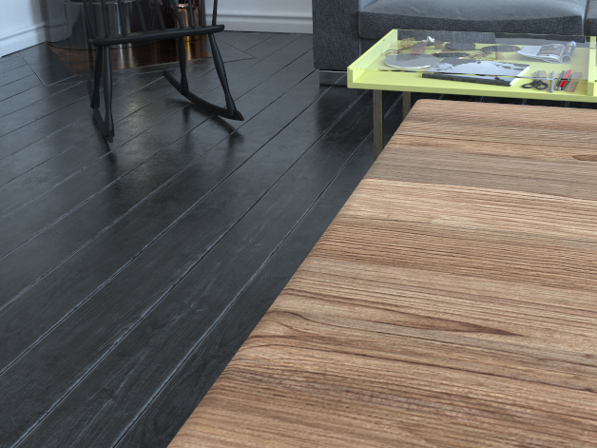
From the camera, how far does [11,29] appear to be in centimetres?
468

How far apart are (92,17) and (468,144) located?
2.79 m

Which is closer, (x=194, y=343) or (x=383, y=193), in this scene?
(x=383, y=193)

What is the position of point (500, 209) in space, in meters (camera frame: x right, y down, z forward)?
(0.17, -0.01, 0.71)

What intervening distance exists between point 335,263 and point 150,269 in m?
1.63

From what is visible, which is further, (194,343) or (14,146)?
(14,146)

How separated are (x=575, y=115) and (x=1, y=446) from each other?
120cm

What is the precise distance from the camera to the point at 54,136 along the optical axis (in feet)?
10.7

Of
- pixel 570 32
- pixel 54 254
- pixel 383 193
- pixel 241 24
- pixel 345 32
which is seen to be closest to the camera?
pixel 383 193

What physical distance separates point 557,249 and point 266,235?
5.74ft

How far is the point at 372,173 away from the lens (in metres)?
0.80

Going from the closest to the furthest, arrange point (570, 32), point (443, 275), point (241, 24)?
point (443, 275)
point (570, 32)
point (241, 24)

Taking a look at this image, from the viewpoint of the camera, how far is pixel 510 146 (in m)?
0.85

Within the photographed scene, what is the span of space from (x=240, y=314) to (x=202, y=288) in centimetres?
16

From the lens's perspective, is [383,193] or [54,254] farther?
[54,254]

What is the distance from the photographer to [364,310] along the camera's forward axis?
576 millimetres

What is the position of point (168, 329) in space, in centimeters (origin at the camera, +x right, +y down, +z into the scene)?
(-29, 23, 194)

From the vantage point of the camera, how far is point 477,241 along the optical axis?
66 cm

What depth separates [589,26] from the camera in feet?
10.8

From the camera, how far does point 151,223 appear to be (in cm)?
247

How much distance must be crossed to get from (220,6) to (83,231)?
2957mm

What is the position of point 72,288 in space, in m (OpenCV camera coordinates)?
(-0.56, 0.16, 2.13)

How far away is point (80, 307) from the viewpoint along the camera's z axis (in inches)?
80.5
